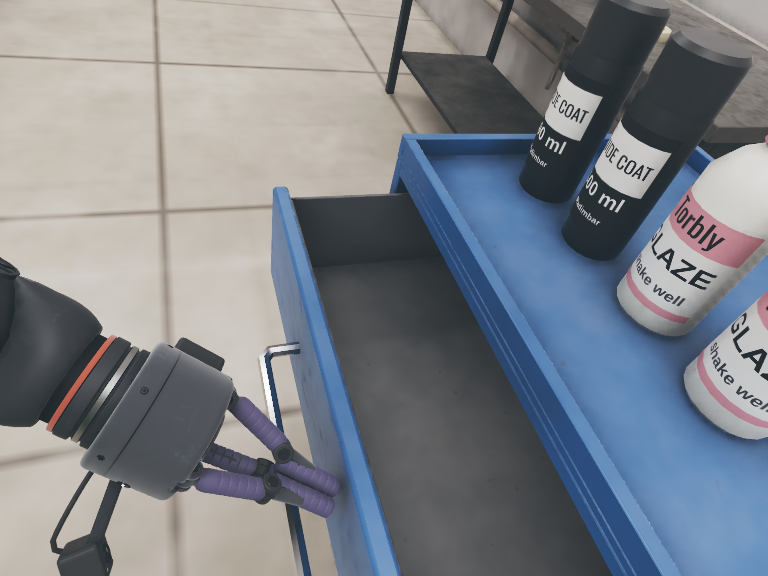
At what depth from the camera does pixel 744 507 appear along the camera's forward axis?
1.117 ft

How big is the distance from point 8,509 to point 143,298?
25.59 inches

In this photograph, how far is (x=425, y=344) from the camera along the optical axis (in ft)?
1.907

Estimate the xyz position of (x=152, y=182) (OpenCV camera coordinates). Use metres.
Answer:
(-0.897, -0.409, 1.948)

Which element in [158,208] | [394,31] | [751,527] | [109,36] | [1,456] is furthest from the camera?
[394,31]

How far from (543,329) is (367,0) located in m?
4.074

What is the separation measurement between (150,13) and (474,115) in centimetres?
208.3

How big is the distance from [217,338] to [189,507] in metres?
0.496

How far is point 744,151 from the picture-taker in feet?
1.163

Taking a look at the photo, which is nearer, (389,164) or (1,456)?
(1,456)

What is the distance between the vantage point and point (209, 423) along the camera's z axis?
0.290m

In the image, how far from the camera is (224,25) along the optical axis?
10.006 feet

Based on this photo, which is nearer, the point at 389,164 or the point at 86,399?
the point at 86,399

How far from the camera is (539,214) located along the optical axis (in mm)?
535

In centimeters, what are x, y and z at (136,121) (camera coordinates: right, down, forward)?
(-108.6, -73.0, 220.5)

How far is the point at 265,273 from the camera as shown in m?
1.732

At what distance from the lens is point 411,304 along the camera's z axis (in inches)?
24.41

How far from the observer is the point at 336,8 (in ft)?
11.778

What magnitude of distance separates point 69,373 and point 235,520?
1.053 m

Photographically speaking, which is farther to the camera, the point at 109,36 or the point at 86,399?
the point at 109,36

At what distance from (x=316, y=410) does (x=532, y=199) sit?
32.4 cm

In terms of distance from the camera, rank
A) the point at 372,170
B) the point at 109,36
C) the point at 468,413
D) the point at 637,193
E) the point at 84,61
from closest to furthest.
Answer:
the point at 637,193 → the point at 468,413 → the point at 372,170 → the point at 84,61 → the point at 109,36

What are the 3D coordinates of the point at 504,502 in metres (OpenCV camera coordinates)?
(0.113, 0.200, 0.470)
